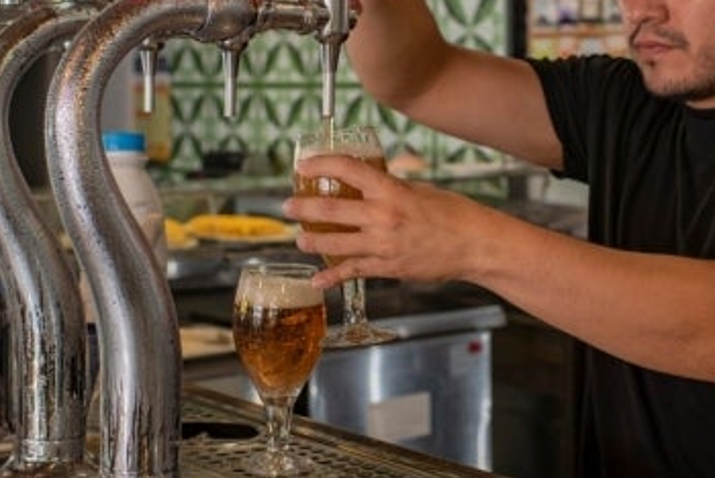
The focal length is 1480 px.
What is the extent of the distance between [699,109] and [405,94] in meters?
0.50

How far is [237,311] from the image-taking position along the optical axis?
1.37 metres

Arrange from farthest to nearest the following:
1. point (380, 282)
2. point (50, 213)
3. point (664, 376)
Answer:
point (380, 282)
point (50, 213)
point (664, 376)

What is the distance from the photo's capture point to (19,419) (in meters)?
1.33

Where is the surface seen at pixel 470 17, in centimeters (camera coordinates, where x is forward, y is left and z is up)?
(584, -45, 88)

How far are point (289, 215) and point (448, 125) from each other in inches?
39.3

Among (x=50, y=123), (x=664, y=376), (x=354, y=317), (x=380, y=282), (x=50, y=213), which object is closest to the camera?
(x=50, y=123)

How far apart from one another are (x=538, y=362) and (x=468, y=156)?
1.89m

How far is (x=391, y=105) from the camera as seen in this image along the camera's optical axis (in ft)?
7.70

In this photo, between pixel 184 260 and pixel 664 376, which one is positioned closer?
pixel 664 376

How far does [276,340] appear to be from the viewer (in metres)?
1.35

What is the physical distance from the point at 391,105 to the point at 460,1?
3.62 meters

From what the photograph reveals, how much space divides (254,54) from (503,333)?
322cm

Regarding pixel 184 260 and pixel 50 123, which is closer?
pixel 50 123

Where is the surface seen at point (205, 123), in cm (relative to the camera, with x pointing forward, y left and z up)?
(766, 79, 60)

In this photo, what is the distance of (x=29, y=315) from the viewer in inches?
50.6

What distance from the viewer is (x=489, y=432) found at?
3.56 m

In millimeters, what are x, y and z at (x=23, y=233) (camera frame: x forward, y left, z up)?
(1284, 289, 5)

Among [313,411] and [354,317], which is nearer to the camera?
[354,317]

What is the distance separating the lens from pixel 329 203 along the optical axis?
129cm

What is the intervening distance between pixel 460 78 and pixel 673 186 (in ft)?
1.34

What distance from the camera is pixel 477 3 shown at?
583 centimetres

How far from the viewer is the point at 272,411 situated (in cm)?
142
